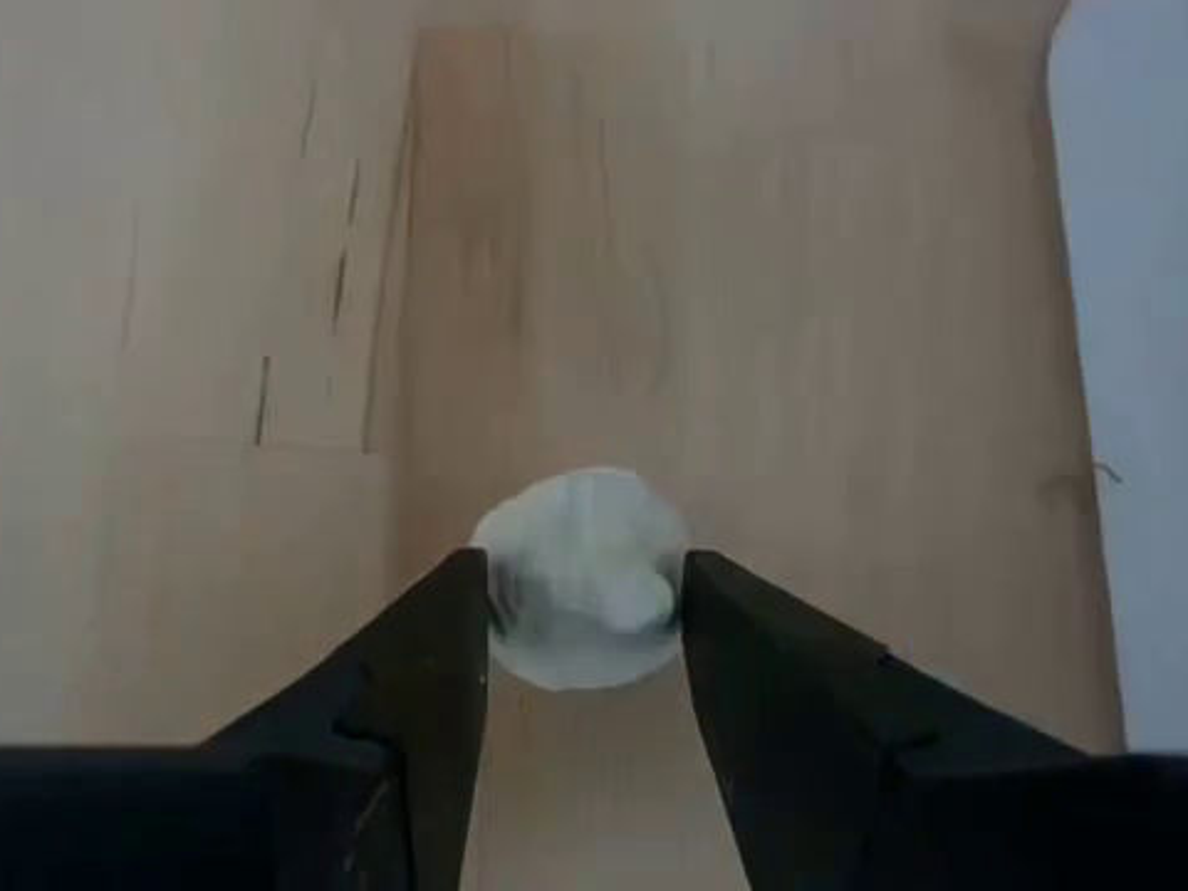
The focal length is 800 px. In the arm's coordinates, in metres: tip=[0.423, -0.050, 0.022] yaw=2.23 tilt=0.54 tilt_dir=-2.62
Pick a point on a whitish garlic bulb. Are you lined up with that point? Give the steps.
Whitish garlic bulb: at (580, 575)
Where the gripper would land: (596, 593)
Error right in the image ~ -0.002 m
Error up in the image ~ 0.003 m
Image right, in the arm's axes = (cos(yaw), sin(yaw)) = (cos(2.23), sin(2.23)) = (-0.612, 0.790)
Image up, in the arm's axes = (-sin(yaw), cos(yaw)) = (-0.790, -0.612)
Move = error right * image right + error up * image up = -0.002 * (-0.612, 0.790) + 0.003 * (-0.790, -0.612) = (-0.001, -0.003) m
Target = tip + move = (0.423, -0.050) + (-0.001, -0.003) = (0.422, -0.053) m
Distance to move = sqrt((-0.001)**2 + (-0.003)**2) = 0.003 m
Lined up (within 0.02 m)? 0.003 < 0.02, so yes
